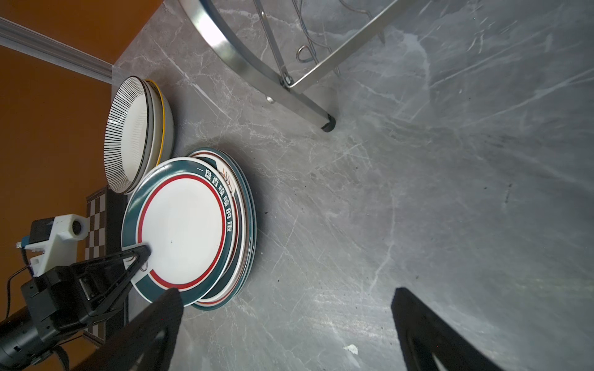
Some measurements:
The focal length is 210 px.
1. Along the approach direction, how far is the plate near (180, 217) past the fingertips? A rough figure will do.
7in forward.
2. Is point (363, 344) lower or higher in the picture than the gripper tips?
In the picture, point (363, 344) appears lower than the gripper tips.
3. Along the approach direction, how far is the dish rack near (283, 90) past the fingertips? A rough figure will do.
4in forward.
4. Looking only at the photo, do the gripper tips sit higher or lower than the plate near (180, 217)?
The gripper tips are lower in the photo.
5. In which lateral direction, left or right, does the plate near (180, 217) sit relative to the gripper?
Pretty sure it's left.
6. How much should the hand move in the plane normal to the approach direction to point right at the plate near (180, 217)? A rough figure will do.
Shift 6in left and 4in down.
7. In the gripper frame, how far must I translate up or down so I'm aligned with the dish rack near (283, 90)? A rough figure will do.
Move 3in up.
